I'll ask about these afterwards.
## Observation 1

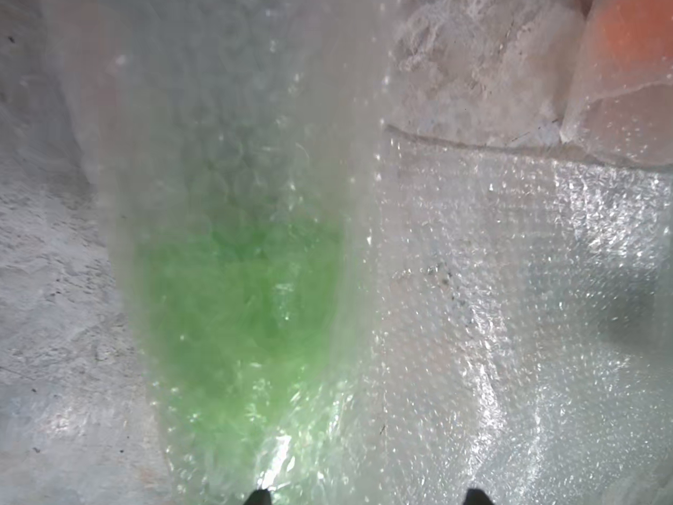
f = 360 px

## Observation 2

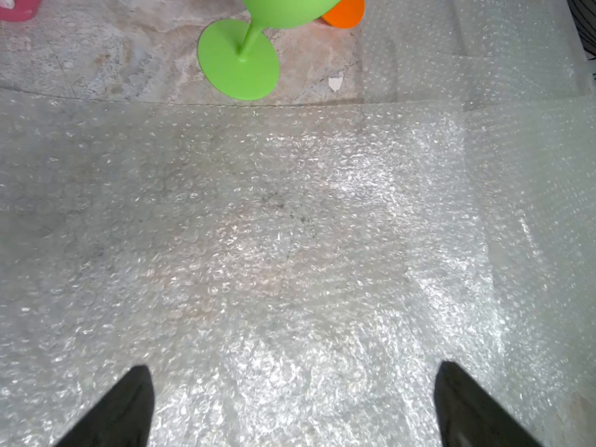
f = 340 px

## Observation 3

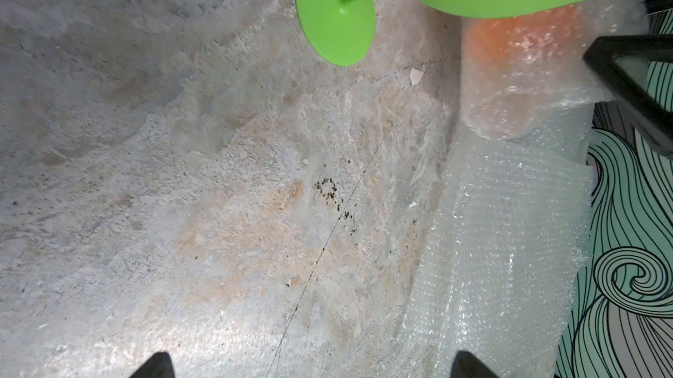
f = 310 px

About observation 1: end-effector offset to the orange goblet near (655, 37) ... right 148mm / up 116mm / forward 158mm
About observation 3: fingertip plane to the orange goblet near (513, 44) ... 198mm
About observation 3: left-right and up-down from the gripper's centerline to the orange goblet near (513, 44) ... right 158mm / up 75mm
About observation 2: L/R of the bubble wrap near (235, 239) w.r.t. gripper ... left
